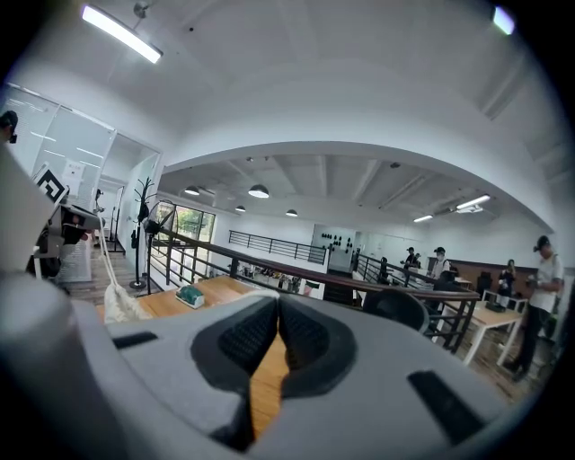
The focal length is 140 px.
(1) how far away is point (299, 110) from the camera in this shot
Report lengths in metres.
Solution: Estimated at 1.182 m.
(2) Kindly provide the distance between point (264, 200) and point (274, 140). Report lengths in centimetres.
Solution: Looks like 630.6 cm.
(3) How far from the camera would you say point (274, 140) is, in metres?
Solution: 1.230 m.
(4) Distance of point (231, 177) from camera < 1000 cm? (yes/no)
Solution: Yes
